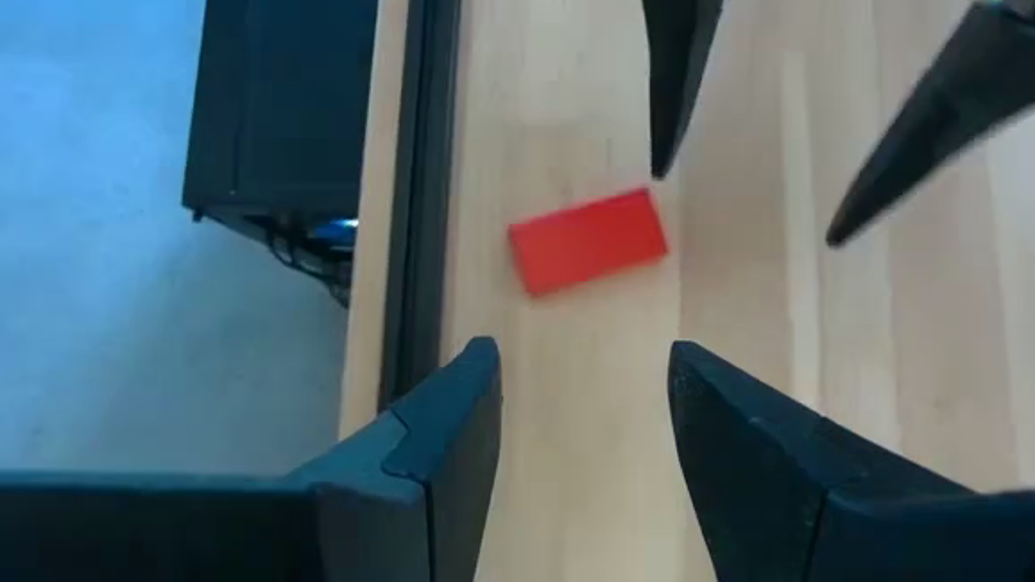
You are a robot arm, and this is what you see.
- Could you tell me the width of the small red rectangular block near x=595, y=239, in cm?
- About 2.9 centimetres.
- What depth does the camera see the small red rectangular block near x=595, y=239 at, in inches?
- About 9.2 inches.
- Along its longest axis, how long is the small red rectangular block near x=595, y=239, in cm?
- About 6.1 centimetres.
